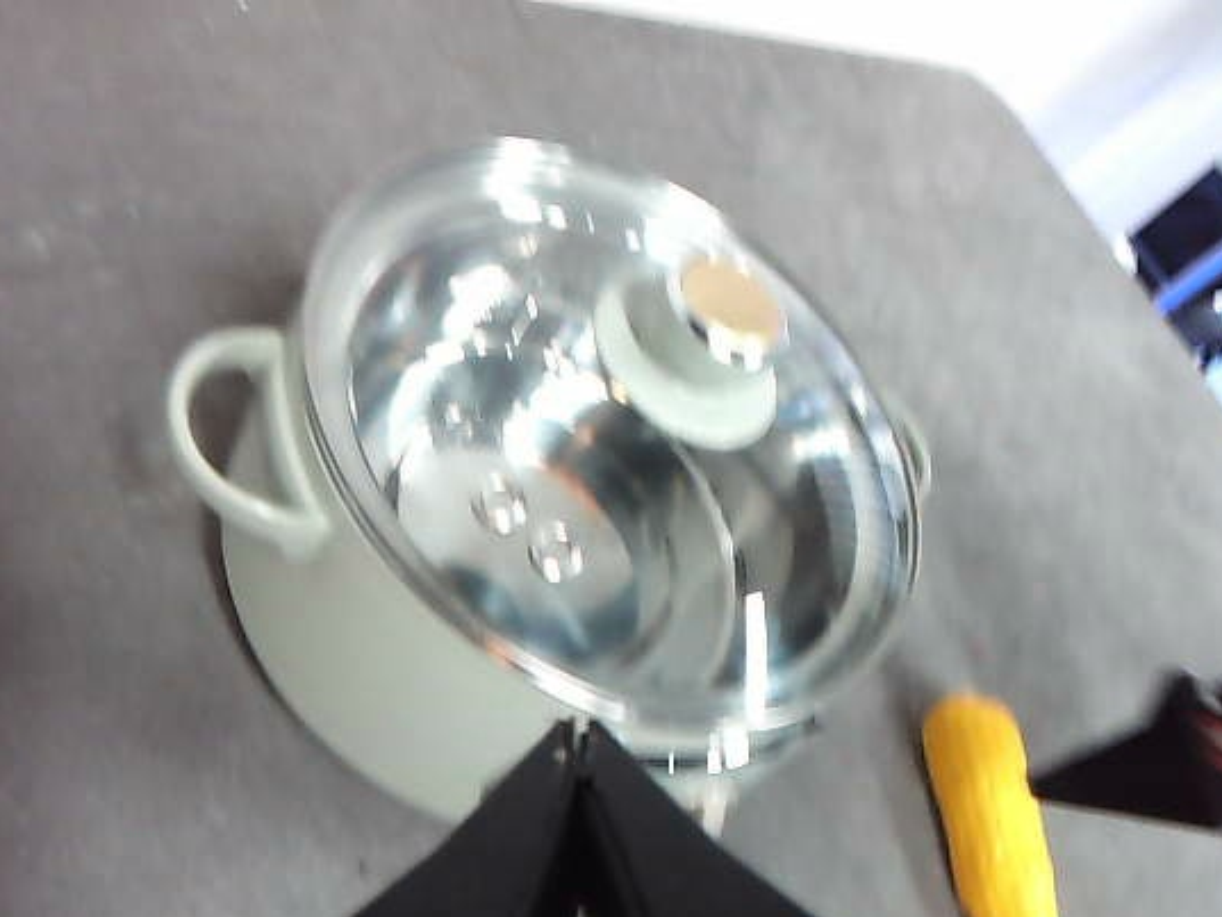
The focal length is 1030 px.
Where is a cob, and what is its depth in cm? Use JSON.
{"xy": [988, 815], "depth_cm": 48.7}
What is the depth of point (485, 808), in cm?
10.4
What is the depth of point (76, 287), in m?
0.440
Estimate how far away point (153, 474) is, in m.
0.414
